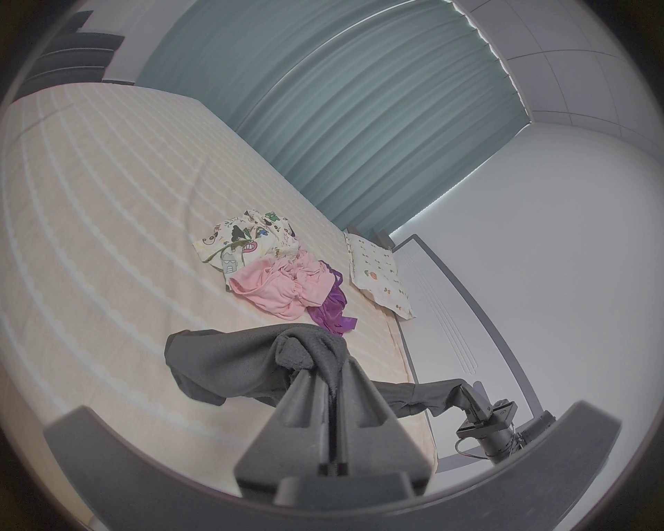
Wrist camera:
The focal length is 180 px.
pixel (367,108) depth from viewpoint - 115.4cm
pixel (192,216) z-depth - 36.2cm
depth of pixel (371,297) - 91.4cm
